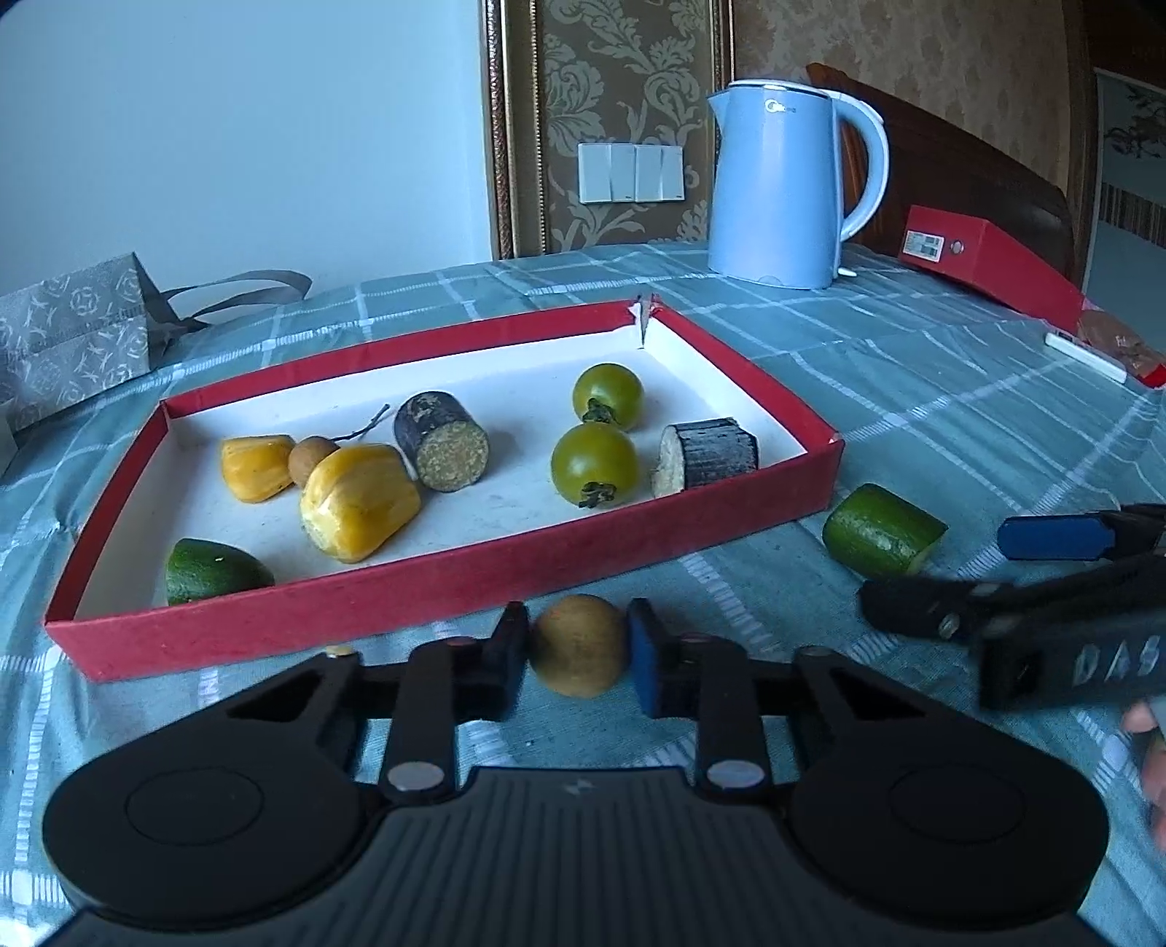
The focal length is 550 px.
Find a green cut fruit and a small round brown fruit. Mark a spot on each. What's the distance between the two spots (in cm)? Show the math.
Green cut fruit: pixel (876, 534), depth ~ 16.9 cm
Small round brown fruit: pixel (581, 639), depth ~ 13.3 cm
Difference across the image ~ 10.5 cm
Depth difference = 16.9 - 13.3 = 3.6 cm
Distance = sqrt(difference across the image**2 + depth difference**2) = sqrt(10.5**2 + 3.6**2) = 11.1 cm
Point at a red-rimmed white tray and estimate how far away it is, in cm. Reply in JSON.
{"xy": [487, 544], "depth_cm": 15.6}
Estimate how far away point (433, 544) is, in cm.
20.3
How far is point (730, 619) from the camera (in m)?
0.17
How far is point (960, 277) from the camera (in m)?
0.56
